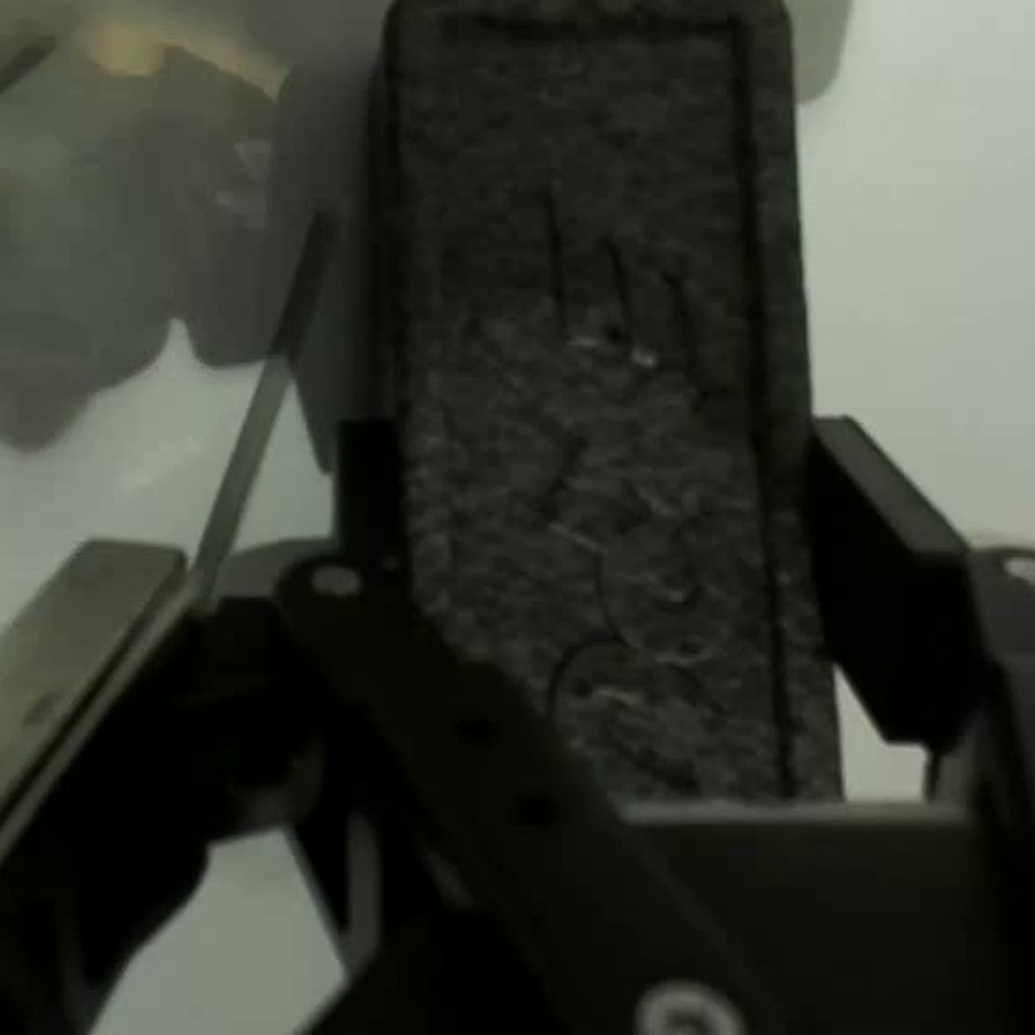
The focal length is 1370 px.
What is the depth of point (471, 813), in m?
0.087
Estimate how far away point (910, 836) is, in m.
0.095
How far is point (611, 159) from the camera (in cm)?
16.5
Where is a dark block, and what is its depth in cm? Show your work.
Position in the image: (593, 305)
Opposite edges: (388, 411), (805, 380)
Span in the image = sqrt((805 - 388)^2 + (411 - 380)^2) = 418 px
Real span: about 4.8 cm
Depth = focal length * real span / span in the image = 1370 * 4.8 / 418 = 15.7 cm
